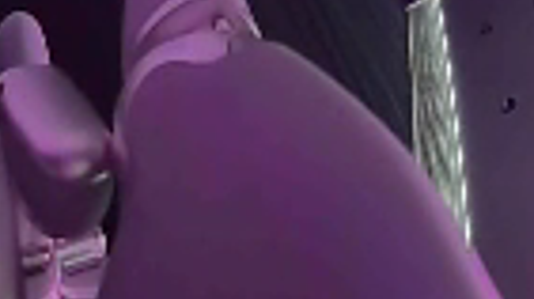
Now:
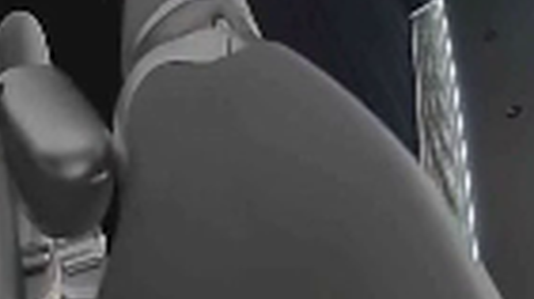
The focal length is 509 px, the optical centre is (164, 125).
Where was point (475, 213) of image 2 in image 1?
[471, 210]
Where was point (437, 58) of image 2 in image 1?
[433, 54]
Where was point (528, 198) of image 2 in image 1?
[522, 192]
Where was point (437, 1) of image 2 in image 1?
out of view
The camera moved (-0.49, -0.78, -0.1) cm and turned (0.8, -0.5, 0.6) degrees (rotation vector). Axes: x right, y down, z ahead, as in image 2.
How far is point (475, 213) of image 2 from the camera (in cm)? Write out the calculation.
In image 1: (471, 210)
Lens distortion: too large to triangulate
Estimated depth ~ 156.4 cm
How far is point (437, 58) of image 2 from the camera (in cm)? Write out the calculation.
In image 1: (433, 54)
Lens distortion: too large to triangulate
Estimated depth ~ 220.4 cm
